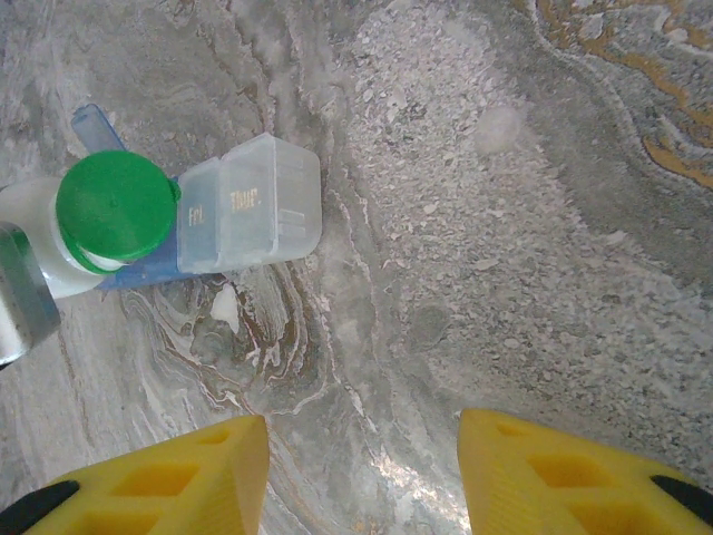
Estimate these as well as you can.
Is the spot at 439,467 more than 20 centimeters from where the picture was taken? no
Camera-to-spot at 25,224 range? I need it in cm. Just the number. 15.7
When you look at this picture and think about how far things are from the camera, which would you say is nearer, the spot at 331,77 or the spot at 615,97? spot at 615,97
The spot at 574,427 is less than 14 centimeters from camera, true? yes
What's the camera depth reading for the spot at 467,222? I need it in cm. Just the number. 11.5
How far does the spot at 637,487 lie from the point of view of this shot? I need it in cm. Just the number. 6.0
